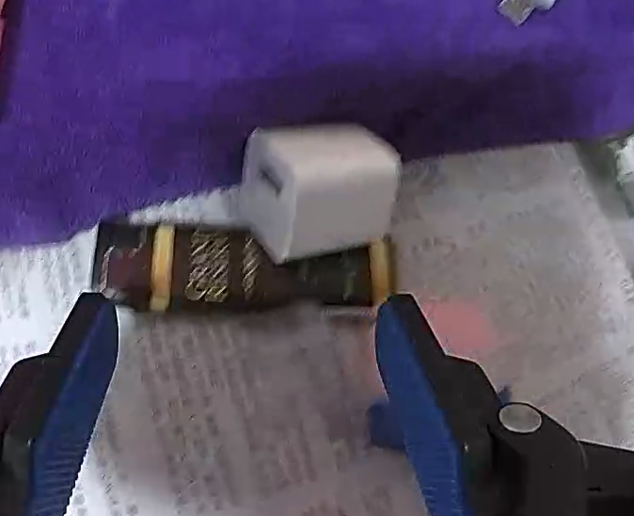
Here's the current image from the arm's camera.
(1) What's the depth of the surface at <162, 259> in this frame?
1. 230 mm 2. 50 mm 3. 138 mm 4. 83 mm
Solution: 3. 138 mm
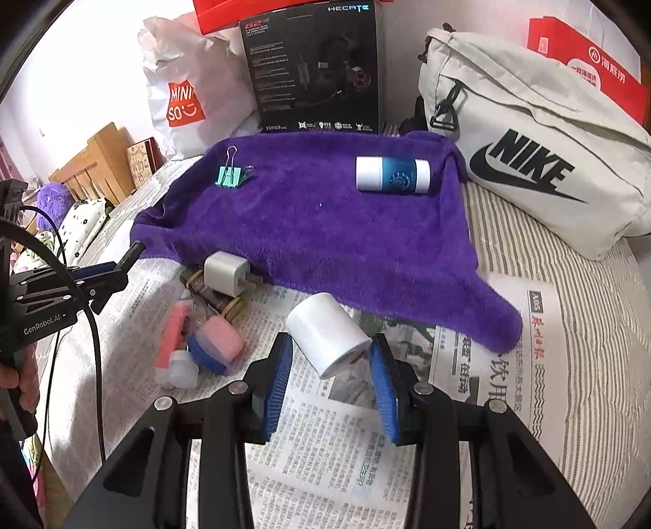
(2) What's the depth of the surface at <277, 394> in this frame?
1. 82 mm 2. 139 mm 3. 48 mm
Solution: 1. 82 mm
